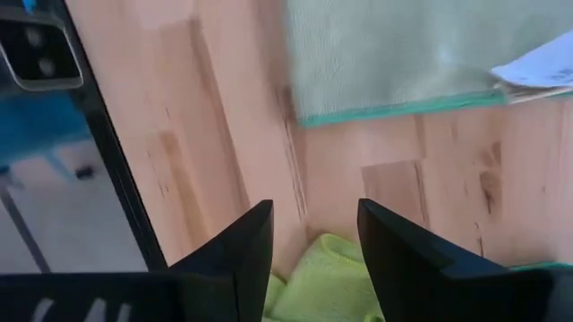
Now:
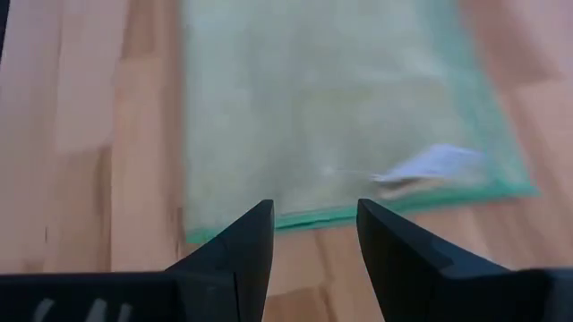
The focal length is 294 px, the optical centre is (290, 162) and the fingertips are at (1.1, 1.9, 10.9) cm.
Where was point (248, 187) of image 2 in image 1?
[356, 72]
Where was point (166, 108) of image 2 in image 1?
out of view
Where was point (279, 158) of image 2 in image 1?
[391, 40]
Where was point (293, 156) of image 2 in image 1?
[407, 35]
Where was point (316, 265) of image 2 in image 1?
[412, 145]
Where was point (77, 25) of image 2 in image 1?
out of view
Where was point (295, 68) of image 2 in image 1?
out of view
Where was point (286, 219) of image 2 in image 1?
[391, 109]
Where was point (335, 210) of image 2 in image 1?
[440, 100]
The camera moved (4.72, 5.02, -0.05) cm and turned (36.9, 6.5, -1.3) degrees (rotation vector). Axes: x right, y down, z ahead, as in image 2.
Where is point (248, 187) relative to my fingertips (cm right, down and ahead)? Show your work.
In image 1: (356, 72)
Lens distortion: small
Without the rotation = (356, 72) rotated by (-36.9, -6.5, 1.3) degrees = (321, 270)
Parallax in y = 270 - 187 = 83 px
Pixels from centre = 270 - 162 = 108 px
Depth = (focal length × move down - pixels from centre × move ahead) / parallax = (294 × 5.02 - 108 × (-0.05)) / 83 = (1475.88 - (-5.4)) / 83 = 1481.28 / 83 = 17.8 cm
Right of the camera = (x - centre x) × depth / focal length = (248 - 290) × 17.8 / 294 = -2.5 cm
Down from the camera = (y - centre y) × depth / focal length = (187 - 162) × 17.8 / 294 = 1.5 cm
Offset = (right, down, depth) - fingertips = (-2.5, 1.5, 17.8) - (1.1, 1.9, 10.9) = (-3.6, -0.4, 6.9) cm
Between the fingers? no
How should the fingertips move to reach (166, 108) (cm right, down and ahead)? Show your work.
In image 1: out of view, so can't triangulate
Depth ≈ 20.9 cm
Right of the camera = (x - centre x) × depth / focal length = (166 - 290) × 20.9 / 294 = -8.8 cm
Down from the camera = (y - centre y) × depth / focal length = (108 - 162) × 20.9 / 294 = -3.8 cm
Offset = (right, down, depth) - fingertips = (-8.8, -3.8, 20.9) - (1.1, 1.9, 10.9) = (-9.9, -5.7, 10.0) cm
Between the fingers? no
